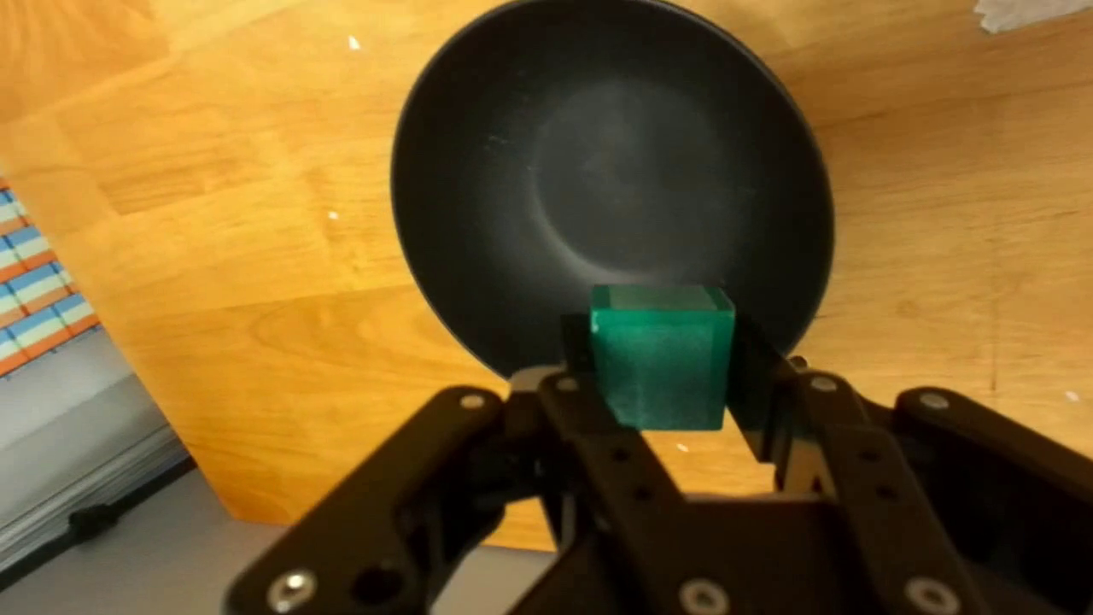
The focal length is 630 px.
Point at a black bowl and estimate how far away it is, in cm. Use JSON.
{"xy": [604, 161], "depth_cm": 28.1}
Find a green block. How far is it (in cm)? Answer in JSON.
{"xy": [662, 325], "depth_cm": 14.7}
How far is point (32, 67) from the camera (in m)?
0.392
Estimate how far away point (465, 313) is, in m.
0.294
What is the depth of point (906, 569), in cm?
7.3
